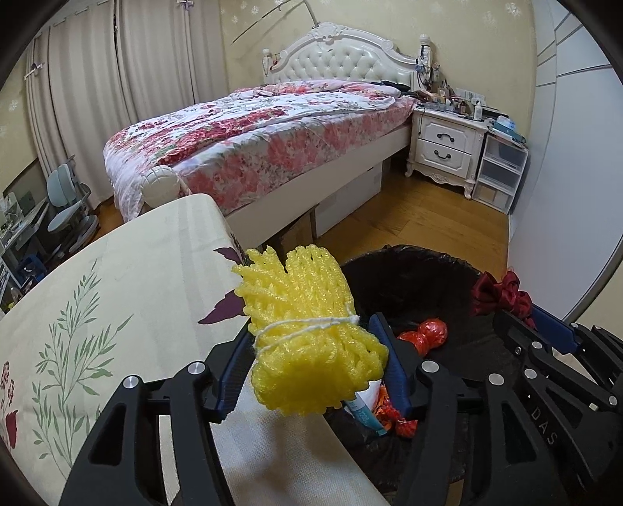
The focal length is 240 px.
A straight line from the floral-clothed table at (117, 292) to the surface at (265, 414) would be 188 mm long.
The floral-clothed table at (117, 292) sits 178 mm from the camera.
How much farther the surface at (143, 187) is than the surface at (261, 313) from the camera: 305 mm.
